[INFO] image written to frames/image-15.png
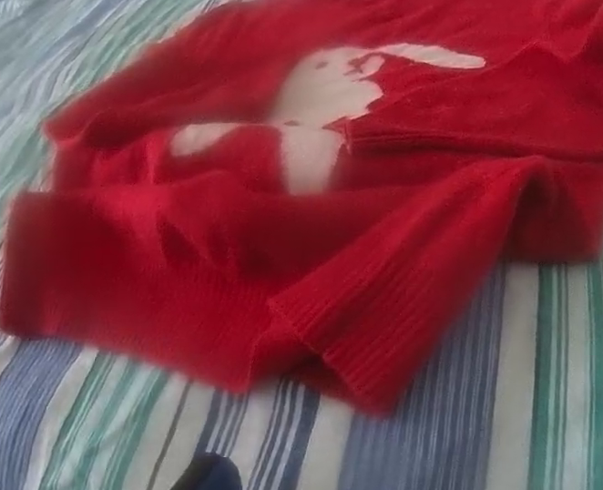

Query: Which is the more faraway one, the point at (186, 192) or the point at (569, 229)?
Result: The point at (186, 192)
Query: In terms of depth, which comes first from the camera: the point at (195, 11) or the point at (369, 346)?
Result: The point at (369, 346)
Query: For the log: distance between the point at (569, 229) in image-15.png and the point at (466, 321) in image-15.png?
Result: 0.061m
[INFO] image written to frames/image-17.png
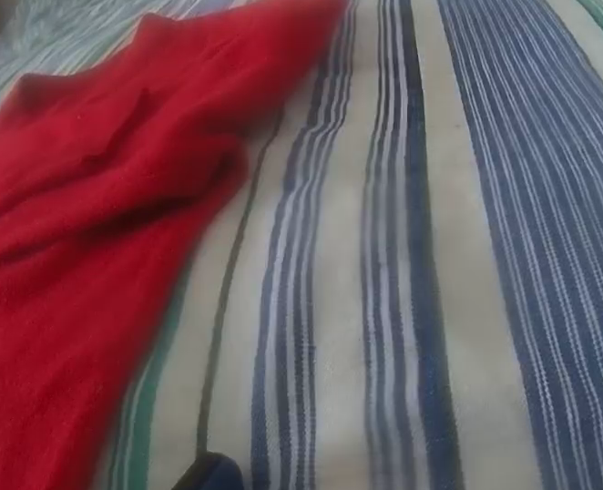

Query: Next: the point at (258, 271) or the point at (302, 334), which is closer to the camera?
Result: The point at (302, 334)
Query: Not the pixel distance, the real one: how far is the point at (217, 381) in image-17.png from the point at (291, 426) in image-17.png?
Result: 0.024m
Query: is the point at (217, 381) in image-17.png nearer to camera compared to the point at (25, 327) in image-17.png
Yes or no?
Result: Yes
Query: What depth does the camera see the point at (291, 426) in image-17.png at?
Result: 0.109m
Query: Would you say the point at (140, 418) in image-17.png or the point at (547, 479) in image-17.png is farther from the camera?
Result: The point at (140, 418) in image-17.png
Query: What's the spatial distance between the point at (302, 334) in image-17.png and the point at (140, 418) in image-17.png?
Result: 0.044m
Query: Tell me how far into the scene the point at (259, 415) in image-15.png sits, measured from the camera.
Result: 0.219m
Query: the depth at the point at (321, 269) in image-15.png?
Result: 0.223m
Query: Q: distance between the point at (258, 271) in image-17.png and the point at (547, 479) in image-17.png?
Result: 0.092m
